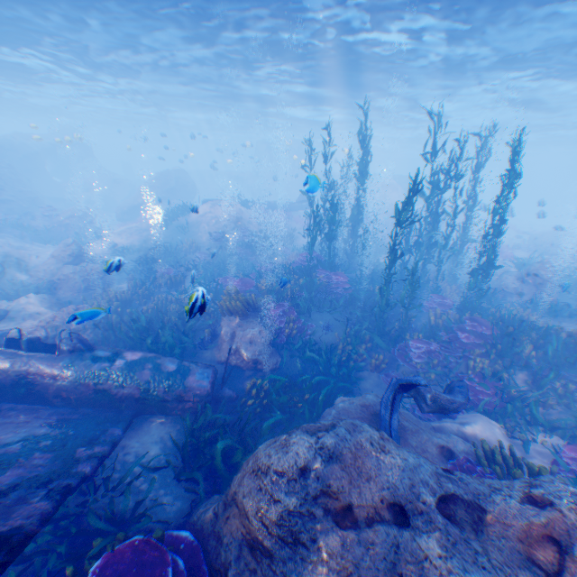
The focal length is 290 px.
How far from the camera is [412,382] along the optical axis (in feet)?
18.9

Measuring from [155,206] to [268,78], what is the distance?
651 inches

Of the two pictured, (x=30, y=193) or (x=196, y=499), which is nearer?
(x=196, y=499)

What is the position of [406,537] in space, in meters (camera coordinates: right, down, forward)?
(1.49, 3.16, 3.65)

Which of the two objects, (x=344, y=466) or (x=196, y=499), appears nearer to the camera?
(x=344, y=466)

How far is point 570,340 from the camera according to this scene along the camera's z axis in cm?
974

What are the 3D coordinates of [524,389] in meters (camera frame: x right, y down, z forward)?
(6.62, 2.85, 8.10)

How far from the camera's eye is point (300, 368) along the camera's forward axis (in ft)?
31.8

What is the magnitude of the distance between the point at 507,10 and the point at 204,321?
717 inches

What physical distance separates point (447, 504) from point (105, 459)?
6.34 m

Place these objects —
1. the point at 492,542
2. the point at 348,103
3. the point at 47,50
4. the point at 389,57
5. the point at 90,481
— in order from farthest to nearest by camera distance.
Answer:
the point at 348,103, the point at 47,50, the point at 389,57, the point at 90,481, the point at 492,542

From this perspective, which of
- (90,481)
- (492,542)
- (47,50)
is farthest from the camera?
(47,50)

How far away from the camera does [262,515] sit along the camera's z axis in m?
3.99

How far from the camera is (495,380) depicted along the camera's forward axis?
27.3ft

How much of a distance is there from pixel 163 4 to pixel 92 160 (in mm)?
34398

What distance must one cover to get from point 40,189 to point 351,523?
136 ft

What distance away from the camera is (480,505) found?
3838 mm

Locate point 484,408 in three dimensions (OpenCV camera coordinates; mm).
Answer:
(5533, 3396, 8141)

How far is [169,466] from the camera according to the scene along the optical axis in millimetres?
5660

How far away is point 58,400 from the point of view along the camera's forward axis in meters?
6.79

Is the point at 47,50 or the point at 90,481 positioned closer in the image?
the point at 90,481

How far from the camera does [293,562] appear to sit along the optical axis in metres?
3.73

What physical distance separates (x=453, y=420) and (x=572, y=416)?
9.14 ft
